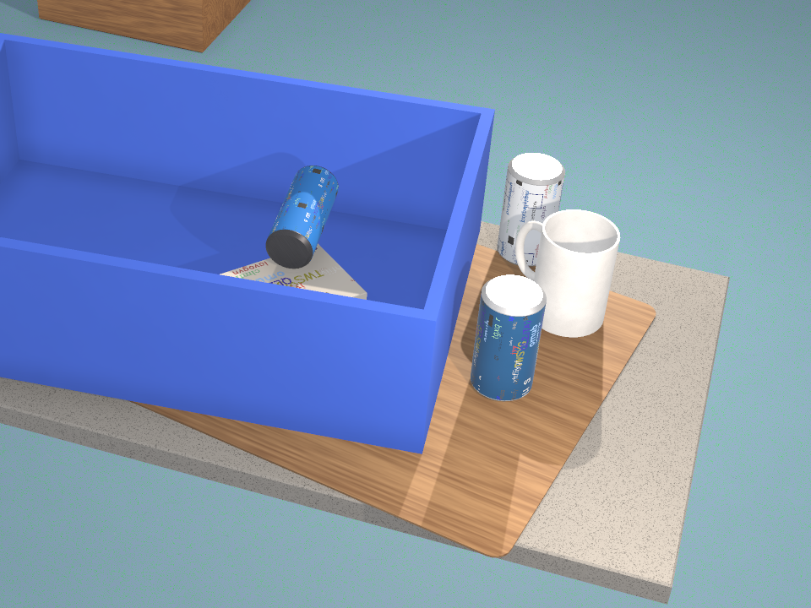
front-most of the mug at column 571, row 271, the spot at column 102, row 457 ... the mug at column 571, row 271
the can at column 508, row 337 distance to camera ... 1.36 m
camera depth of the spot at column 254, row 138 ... 1.63 m
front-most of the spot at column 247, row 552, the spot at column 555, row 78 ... the spot at column 247, row 552
